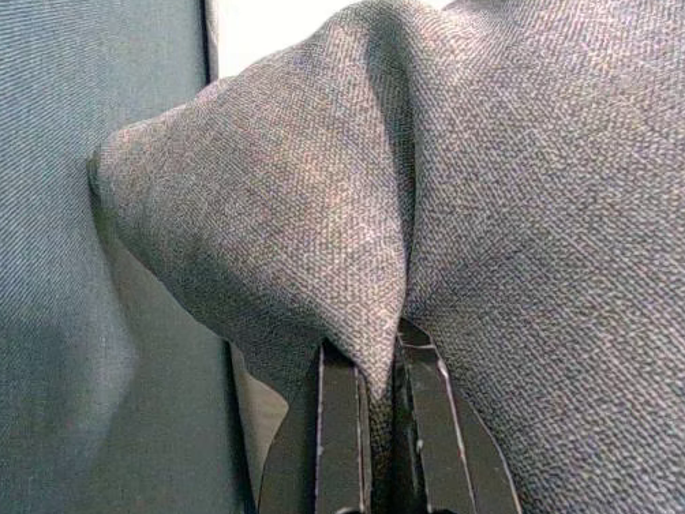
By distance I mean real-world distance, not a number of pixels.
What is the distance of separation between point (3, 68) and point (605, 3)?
16.9 centimetres

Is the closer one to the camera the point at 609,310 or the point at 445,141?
the point at 609,310

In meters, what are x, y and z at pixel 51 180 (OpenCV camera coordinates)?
(-0.104, -0.027, 0.197)

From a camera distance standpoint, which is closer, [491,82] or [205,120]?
[491,82]

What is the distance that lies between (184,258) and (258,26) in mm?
417

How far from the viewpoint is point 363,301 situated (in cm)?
9.3

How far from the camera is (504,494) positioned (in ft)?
0.229

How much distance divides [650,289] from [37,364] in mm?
173

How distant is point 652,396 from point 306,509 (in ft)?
0.159

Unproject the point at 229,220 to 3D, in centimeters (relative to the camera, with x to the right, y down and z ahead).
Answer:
(-2.3, -0.7, 11.3)

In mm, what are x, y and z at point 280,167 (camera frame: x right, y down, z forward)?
(-12, -18, 111)

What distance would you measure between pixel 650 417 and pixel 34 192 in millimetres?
187

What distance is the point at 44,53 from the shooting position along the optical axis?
201 millimetres

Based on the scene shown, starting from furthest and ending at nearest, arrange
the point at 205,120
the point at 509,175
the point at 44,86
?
the point at 44,86 > the point at 205,120 > the point at 509,175

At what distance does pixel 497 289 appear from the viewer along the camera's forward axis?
92 millimetres

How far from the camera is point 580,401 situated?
0.078 meters

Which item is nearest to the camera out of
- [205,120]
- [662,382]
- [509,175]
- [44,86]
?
[662,382]

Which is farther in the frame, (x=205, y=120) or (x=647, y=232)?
(x=205, y=120)

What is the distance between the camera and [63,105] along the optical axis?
21.1cm

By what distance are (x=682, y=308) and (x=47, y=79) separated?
0.688 ft

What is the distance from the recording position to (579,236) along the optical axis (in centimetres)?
8.7

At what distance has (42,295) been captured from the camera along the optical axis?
0.183 meters

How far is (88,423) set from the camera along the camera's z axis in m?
0.202
